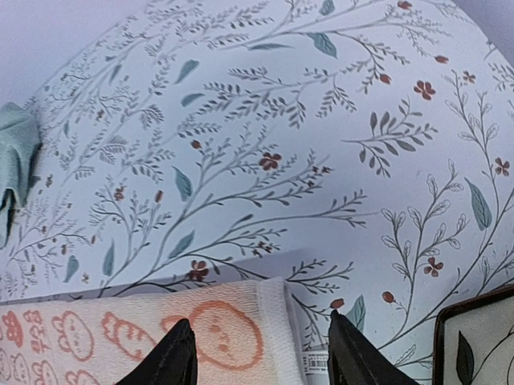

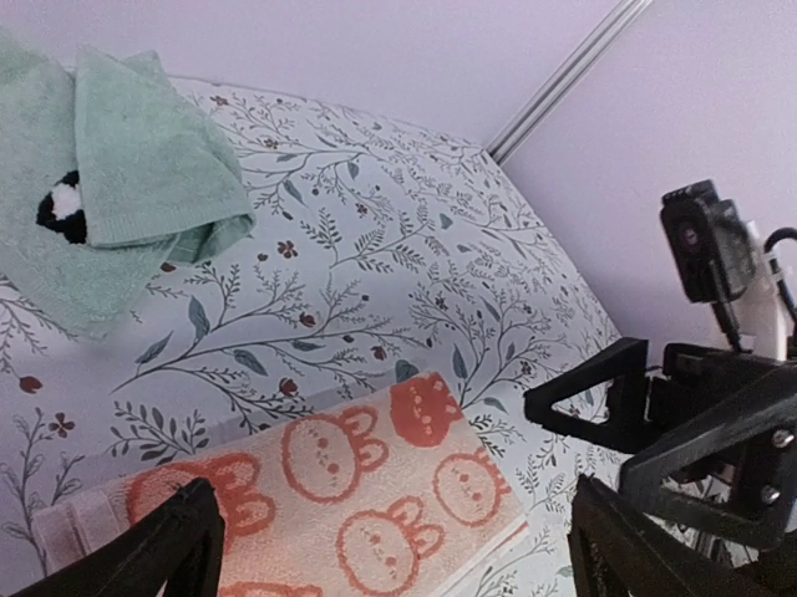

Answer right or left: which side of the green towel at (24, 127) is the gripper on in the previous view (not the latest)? Right
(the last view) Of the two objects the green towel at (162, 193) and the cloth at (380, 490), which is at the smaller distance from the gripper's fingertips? The cloth
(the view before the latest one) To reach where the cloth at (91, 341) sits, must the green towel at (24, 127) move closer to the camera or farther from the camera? Closer
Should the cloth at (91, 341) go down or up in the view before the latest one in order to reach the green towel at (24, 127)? Up
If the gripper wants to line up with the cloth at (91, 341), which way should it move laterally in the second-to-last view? Left
